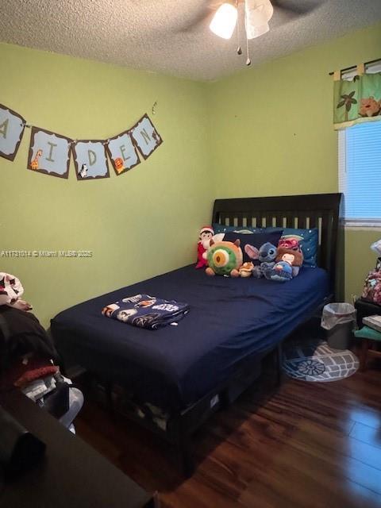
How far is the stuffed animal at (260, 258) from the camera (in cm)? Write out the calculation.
Edges: (267, 242), (267, 279)
Real size ≈ 29.8 cm
Size in the image = 279 - 242 = 37 px
Focal length ≈ 330 px
Depth = focal length × real size / size in the image = 330 × 29.8 / 37 = 265.8 cm
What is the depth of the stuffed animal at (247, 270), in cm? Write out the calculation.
Edges: (246, 262), (246, 277)
Real size ≈ 12.9 cm
Size in the image = 277 - 262 = 15 px
Depth = focal length × real size / size in the image = 330 × 12.9 / 15 = 283.8 cm
